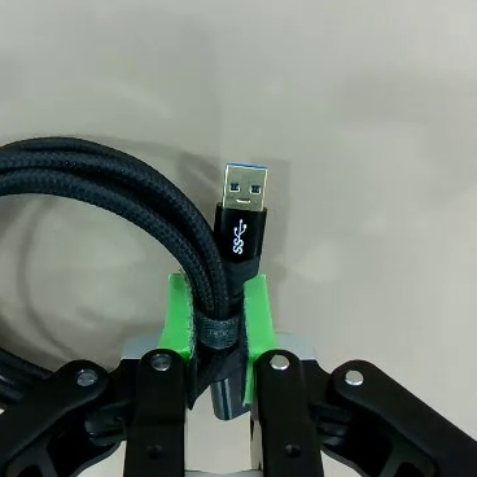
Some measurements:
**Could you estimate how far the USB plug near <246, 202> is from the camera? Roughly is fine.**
Its depth is about 0.13 m.

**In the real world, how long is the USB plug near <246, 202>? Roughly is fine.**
I'd put the USB plug near <246, 202> at 0.03 m.

